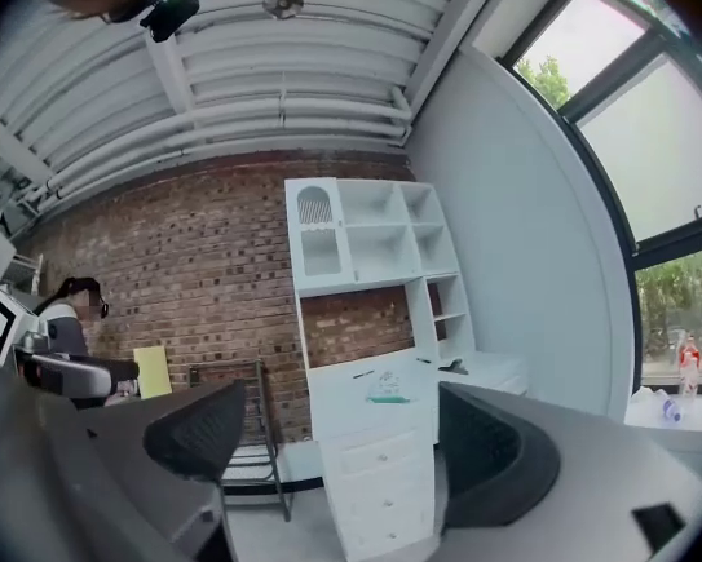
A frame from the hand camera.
Camera-to-surface at column 237, row 417 range?
70 mm
Distance of the surface at column 237, row 417 relative to the surface at column 173, row 208?
1777 mm
How far into the scene is the surface at column 177, row 343, counting from the camera?
942 mm
How far does the camera sit from the surface at column 296, row 328?
1177 mm
Camera distance of the surface at column 476, row 368?
813 mm
I'm wondering how far the surface at column 296, row 328 is from the surface at column 232, row 247.
709 mm
